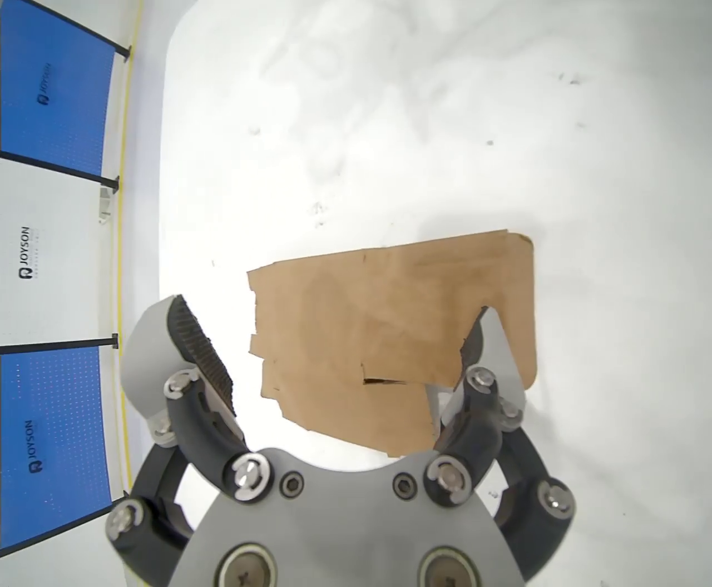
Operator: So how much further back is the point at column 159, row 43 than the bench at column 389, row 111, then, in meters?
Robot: 1.692 meters
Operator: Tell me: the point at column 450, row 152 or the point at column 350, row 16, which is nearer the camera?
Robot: the point at column 450, row 152
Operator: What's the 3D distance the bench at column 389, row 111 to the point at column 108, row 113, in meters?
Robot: 3.288 meters
